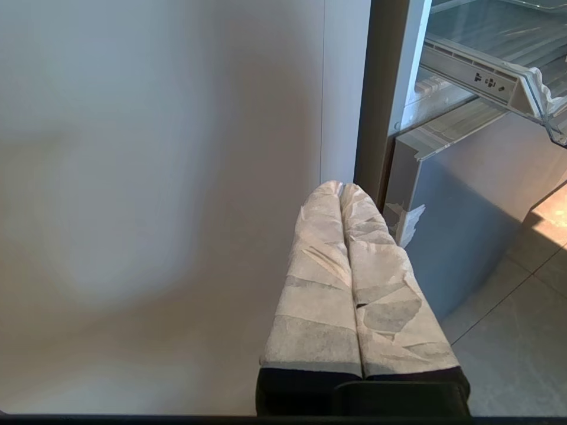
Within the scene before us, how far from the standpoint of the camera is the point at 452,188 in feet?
2.018

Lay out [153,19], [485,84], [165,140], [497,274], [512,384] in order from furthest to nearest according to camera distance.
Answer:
[497,274], [512,384], [485,84], [165,140], [153,19]

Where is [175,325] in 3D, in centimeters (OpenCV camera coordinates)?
(-15.0, 15.6, 54.0)

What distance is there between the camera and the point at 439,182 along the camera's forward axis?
1.877 feet

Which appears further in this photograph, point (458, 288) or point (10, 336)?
point (458, 288)

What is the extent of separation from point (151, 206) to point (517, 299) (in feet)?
4.091

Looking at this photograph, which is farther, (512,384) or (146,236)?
(512,384)

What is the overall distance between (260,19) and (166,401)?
60.7 cm

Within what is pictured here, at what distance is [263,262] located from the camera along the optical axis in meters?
0.572

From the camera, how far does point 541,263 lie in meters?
1.306

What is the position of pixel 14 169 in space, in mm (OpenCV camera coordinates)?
(-207, -33, 307)

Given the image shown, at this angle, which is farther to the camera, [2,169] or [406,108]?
[406,108]

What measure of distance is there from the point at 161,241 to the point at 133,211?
2.28 inches

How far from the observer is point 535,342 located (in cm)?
110.9

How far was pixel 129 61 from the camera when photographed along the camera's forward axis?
30.6 cm

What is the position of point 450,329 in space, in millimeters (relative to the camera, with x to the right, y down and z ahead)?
(511, 360, 1152)

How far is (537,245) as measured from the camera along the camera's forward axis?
1.358 metres

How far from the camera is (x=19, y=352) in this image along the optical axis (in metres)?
0.417

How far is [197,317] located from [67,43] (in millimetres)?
390

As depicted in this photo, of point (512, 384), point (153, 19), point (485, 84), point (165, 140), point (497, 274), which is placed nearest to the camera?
point (153, 19)

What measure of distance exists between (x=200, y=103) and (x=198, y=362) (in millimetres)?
449

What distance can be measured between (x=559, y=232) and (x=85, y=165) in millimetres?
1612

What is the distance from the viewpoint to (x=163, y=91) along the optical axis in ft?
1.098
